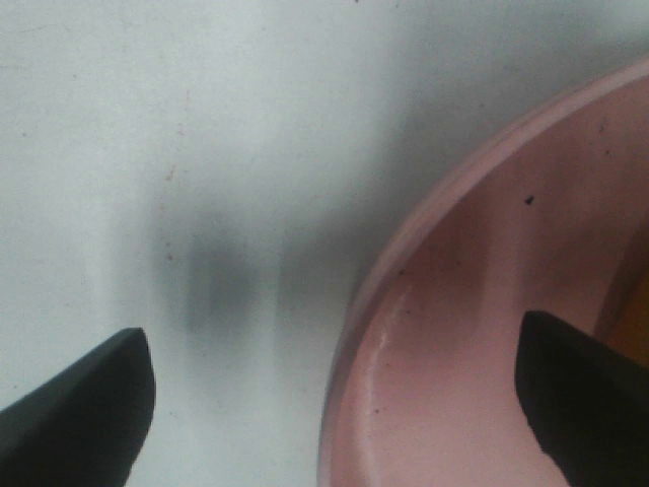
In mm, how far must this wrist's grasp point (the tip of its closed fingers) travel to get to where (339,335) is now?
28

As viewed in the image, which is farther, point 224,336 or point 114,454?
point 224,336

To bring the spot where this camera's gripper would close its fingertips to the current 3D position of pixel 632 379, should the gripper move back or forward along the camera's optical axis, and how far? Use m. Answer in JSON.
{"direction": "back", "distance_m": 0.028}

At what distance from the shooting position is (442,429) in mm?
160

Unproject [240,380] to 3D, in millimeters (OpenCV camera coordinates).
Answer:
(-25, 46, 150)

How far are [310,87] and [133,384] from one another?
0.083 meters

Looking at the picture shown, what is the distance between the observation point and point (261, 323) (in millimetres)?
145

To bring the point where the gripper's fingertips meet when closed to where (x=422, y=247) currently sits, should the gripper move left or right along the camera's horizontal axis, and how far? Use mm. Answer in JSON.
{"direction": "right", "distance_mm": 27}

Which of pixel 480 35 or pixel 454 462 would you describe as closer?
pixel 480 35

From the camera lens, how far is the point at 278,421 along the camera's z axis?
155 millimetres

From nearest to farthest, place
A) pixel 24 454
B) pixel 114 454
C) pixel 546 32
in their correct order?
pixel 24 454 → pixel 114 454 → pixel 546 32

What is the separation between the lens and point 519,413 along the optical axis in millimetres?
112

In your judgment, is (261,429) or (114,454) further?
(261,429)

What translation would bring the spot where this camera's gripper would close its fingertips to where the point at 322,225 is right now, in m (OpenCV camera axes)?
(-0.001, -0.031, 0.017)

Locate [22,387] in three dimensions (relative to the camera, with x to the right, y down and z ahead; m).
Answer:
(-0.048, 0.026, 0.082)

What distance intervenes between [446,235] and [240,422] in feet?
0.272

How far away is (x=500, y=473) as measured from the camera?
0.548ft

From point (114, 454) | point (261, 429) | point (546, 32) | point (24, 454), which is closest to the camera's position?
point (24, 454)

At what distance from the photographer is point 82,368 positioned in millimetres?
93

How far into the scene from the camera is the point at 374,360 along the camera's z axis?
0.149 m

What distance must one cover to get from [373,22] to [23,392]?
10.6cm

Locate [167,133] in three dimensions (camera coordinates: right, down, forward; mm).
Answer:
(-39, -23, 127)

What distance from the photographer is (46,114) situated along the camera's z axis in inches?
4.86

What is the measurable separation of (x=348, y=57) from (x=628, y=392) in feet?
0.304

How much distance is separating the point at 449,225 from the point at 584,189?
0.122ft

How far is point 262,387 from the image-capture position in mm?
151
